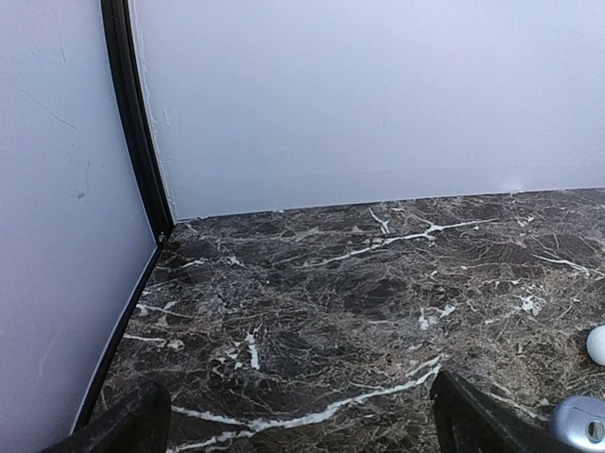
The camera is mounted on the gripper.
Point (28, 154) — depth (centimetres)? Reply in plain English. From where the picture was taken, point (28, 154) is about 21.8 cm away.
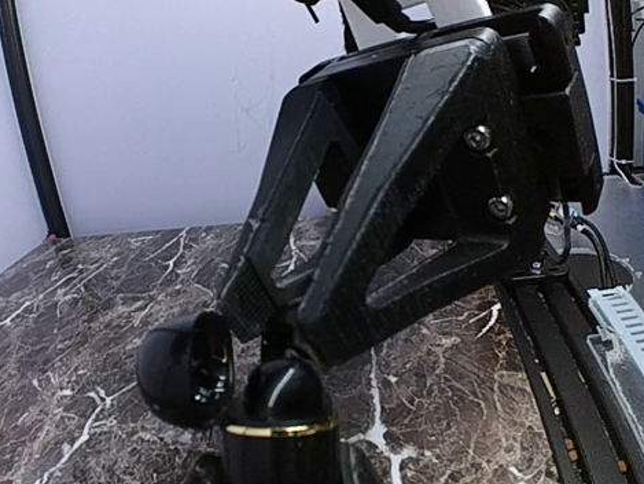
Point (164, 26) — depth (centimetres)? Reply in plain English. From where the picture was taken, point (164, 26) is about 66.2 cm away.
